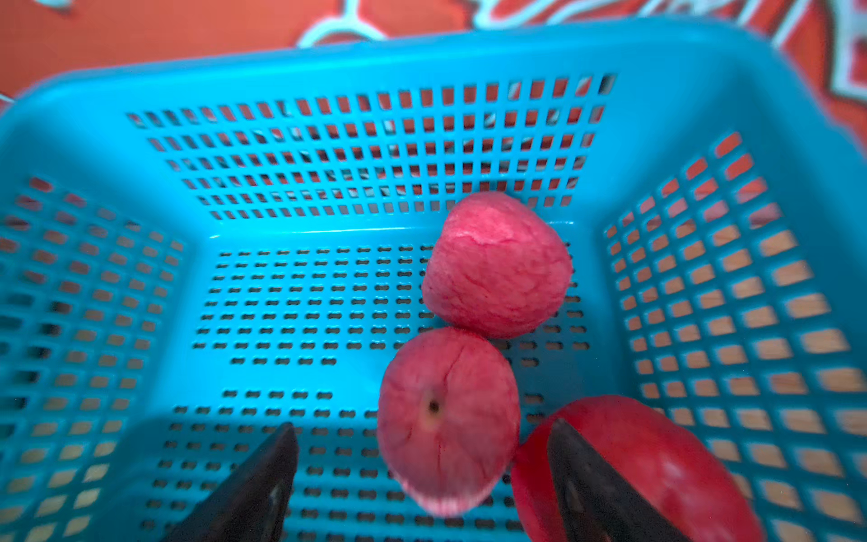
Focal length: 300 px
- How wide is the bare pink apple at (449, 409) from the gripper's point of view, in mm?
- Just about 56mm.
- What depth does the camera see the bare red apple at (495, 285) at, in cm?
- Its depth is about 13.5cm.
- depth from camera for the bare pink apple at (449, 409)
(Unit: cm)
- Roughly 11.4cm from the viewpoint.
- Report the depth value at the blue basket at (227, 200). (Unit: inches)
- The blue basket at (227, 200) sits about 8.1in away.
